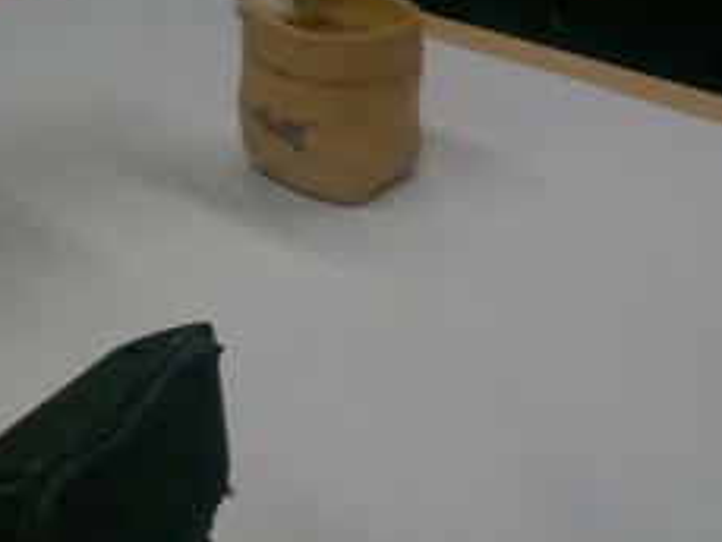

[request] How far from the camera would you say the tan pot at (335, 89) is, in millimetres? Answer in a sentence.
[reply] The camera sees the tan pot at (335, 89) at a depth of 285 millimetres.
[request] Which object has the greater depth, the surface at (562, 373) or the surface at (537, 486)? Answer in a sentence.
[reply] Measured from the camera, the farther of the surface at (562, 373) and the surface at (537, 486) is the surface at (562, 373).
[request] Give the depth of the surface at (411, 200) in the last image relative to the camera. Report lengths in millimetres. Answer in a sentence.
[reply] The distance from the camera to the surface at (411, 200) in the last image comes out to 320 millimetres.
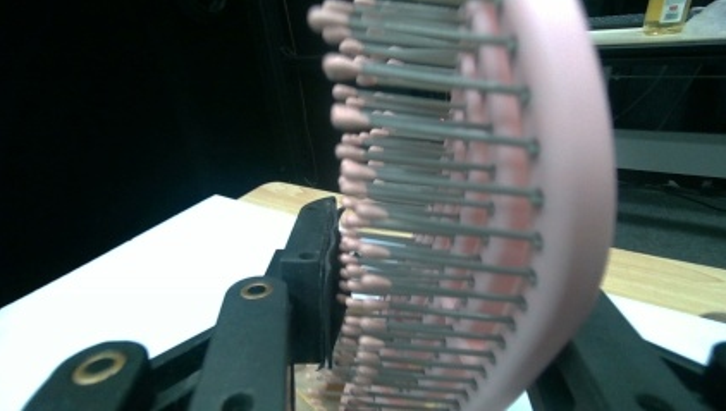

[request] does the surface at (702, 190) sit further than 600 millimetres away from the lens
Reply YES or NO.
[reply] YES.
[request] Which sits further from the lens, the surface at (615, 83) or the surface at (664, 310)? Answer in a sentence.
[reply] In terms of distance to the camera, between the surface at (664, 310) and the surface at (615, 83) the larger belongs to the surface at (615, 83).
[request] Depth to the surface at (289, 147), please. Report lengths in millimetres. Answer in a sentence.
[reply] The surface at (289, 147) sits 1368 millimetres from the camera.
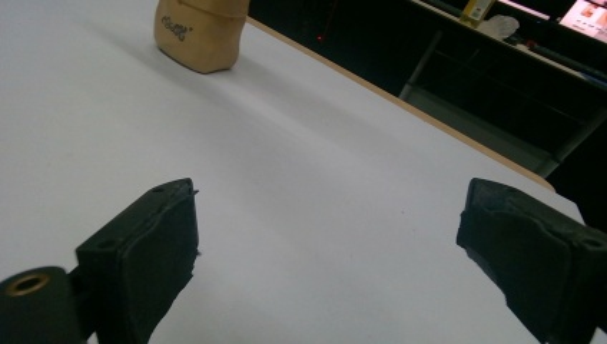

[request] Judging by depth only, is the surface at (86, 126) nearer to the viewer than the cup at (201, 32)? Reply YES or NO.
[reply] YES.
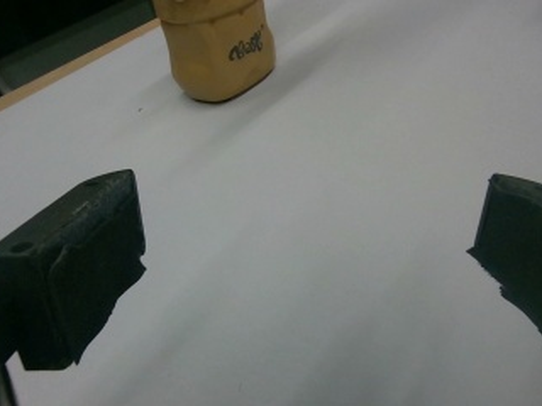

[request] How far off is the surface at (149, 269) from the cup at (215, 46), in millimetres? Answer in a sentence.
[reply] The Euclidean distance from the cup at (215, 46) to the surface at (149, 269) measures 160 millimetres.
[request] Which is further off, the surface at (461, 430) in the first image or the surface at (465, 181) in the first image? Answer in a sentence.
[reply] For the surface at (461, 430) in the first image versus the surface at (465, 181) in the first image, the deeper object is the surface at (465, 181) in the first image.
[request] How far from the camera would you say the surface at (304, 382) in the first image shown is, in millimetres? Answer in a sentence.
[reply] In camera coordinates, the surface at (304, 382) in the first image shown has a depth of 231 millimetres.
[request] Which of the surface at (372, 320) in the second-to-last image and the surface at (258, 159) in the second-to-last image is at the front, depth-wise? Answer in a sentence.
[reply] In the depth comparison of the surface at (372, 320) in the second-to-last image and the surface at (258, 159) in the second-to-last image, the closer one is the surface at (372, 320) in the second-to-last image.
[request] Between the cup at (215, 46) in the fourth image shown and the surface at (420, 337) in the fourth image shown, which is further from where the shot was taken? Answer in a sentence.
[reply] Of the surface at (420, 337) in the fourth image shown and the cup at (215, 46) in the fourth image shown, the one with the larger depth is the cup at (215, 46) in the fourth image shown.
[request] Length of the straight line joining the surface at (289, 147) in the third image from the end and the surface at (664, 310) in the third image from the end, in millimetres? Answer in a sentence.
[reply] The actual distance between the surface at (289, 147) in the third image from the end and the surface at (664, 310) in the third image from the end is close to 1238 millimetres.
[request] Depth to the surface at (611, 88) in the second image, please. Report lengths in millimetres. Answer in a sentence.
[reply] The distance from the camera to the surface at (611, 88) in the second image is 1276 millimetres.
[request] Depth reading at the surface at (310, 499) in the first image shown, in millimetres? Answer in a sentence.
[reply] From the lens, the surface at (310, 499) in the first image shown is about 194 millimetres away.
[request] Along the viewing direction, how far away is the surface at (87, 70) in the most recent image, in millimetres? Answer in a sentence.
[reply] The range from the camera to the surface at (87, 70) in the most recent image is 390 millimetres.
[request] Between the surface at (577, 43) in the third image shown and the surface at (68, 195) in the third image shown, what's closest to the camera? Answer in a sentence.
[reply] Between the surface at (577, 43) in the third image shown and the surface at (68, 195) in the third image shown, the one that comes first in depth is the surface at (68, 195) in the third image shown.
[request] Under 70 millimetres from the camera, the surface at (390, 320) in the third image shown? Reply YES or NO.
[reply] NO.
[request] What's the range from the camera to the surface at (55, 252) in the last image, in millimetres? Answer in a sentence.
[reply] Measured from the camera, the surface at (55, 252) in the last image is 65 millimetres away.
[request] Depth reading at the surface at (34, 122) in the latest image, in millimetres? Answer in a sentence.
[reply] The z-distance from the camera to the surface at (34, 122) in the latest image is 326 millimetres.
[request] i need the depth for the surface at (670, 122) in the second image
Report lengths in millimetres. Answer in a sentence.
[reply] The surface at (670, 122) in the second image has a depth from the camera of 1267 millimetres.
